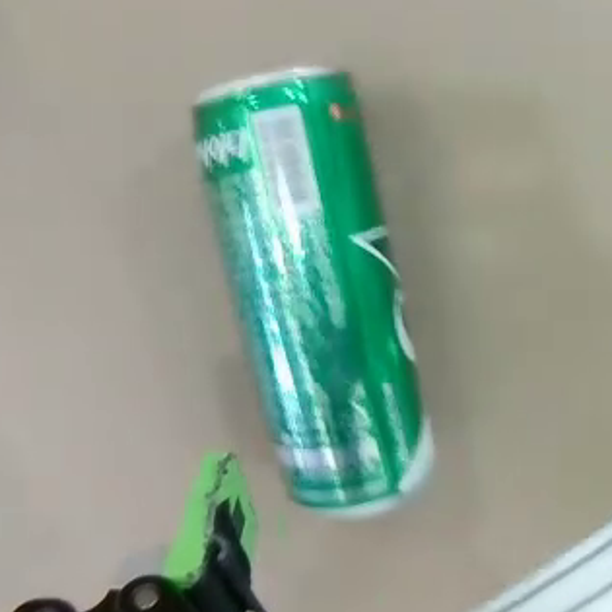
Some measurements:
object length the green can	5.3 in
the green can width (real)	1.9 in
